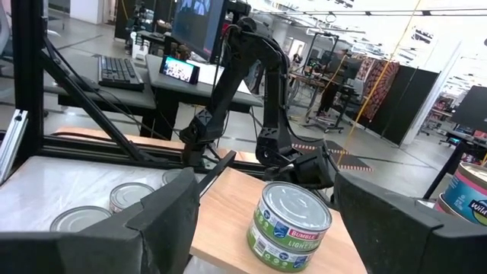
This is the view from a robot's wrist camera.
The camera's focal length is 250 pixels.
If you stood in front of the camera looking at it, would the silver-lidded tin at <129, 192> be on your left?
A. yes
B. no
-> B. no
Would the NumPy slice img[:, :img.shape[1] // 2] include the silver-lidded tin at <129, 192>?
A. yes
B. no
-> A. yes
